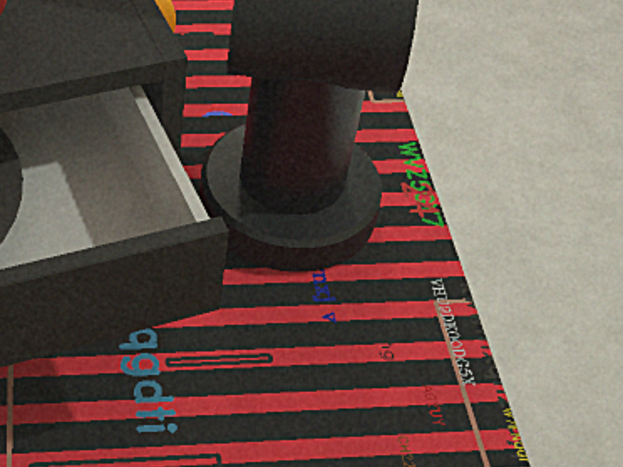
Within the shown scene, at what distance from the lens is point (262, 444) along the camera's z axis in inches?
31.04

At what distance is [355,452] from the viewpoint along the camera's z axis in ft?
2.608

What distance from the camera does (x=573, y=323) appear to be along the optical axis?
1738mm

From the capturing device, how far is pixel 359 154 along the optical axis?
934mm

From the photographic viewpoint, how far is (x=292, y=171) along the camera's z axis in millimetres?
849

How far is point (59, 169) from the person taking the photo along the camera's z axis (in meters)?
0.778

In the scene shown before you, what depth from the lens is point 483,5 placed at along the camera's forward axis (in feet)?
7.317

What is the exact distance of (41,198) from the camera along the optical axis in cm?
75.9

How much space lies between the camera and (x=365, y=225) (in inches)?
35.02
